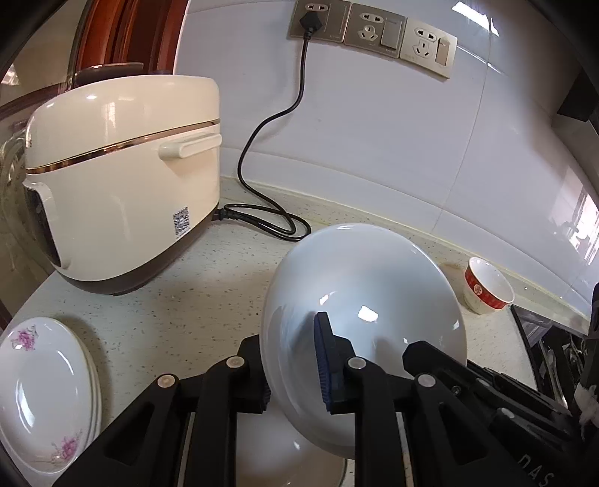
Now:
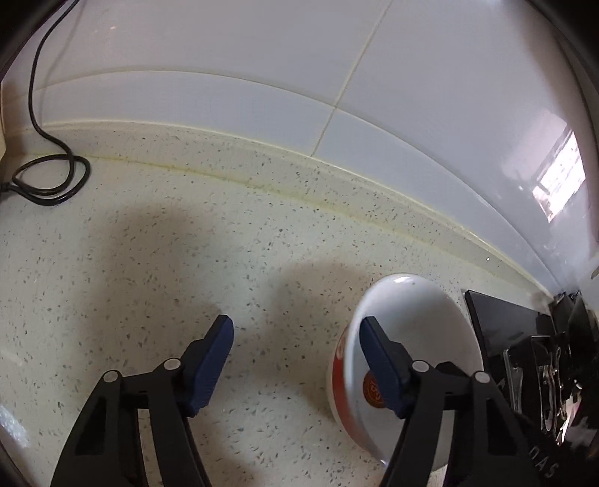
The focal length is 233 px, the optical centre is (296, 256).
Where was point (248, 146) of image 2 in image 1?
[401, 228]
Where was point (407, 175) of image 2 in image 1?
[474, 241]
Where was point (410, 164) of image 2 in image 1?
[476, 235]
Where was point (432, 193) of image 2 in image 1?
[488, 250]
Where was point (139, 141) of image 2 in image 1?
[335, 216]
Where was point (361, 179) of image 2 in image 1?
[453, 245]
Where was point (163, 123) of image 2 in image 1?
[351, 208]
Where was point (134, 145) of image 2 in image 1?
[330, 218]
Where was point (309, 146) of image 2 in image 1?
[428, 229]
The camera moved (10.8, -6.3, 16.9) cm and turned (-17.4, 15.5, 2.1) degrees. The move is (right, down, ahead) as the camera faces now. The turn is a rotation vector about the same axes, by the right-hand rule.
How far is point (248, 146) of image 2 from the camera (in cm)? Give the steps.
Match in image 1: (401, 228)
Lens distortion: too large to triangulate
Depth by eye ≈ 17.4 cm
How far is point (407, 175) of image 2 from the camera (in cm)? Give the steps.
Match in image 1: (474, 241)
Lens distortion: too large to triangulate
Depth by eye ≈ 19.4 cm
